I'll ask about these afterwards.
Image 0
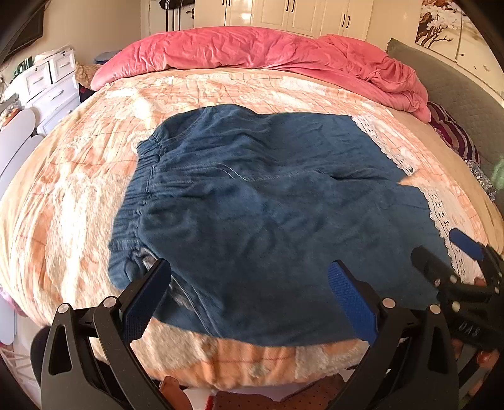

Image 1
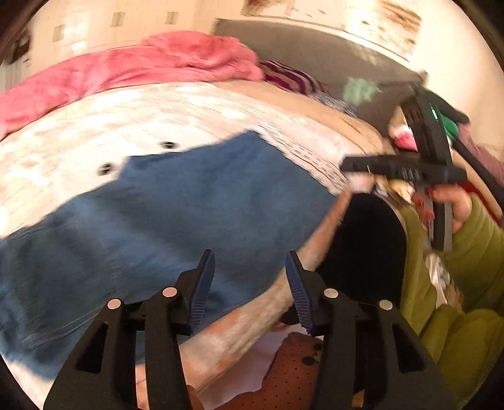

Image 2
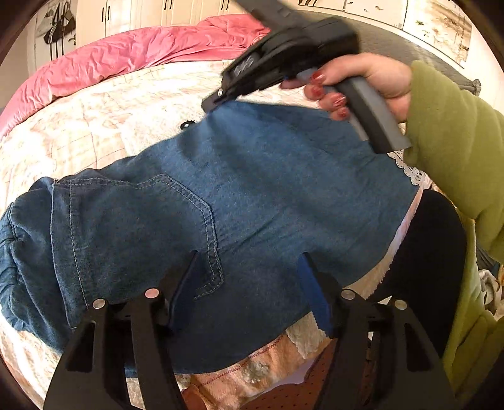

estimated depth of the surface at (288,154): 7.2 inches.
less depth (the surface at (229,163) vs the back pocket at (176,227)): The back pocket at (176,227).
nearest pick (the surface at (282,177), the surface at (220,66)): The surface at (282,177).
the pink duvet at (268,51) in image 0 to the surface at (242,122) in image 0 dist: 24.5 inches.
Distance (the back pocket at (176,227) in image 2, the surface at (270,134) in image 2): 5.2 inches.
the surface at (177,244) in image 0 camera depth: 5.6 inches.
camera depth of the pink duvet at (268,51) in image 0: 23.3 inches.
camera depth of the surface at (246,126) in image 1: 16.1 inches.
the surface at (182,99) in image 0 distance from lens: 12.7 inches.
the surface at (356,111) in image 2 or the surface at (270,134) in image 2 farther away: The surface at (270,134) in image 2.
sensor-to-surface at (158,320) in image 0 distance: 4.9 inches.
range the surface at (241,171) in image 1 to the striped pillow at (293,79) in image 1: 46.0 inches.
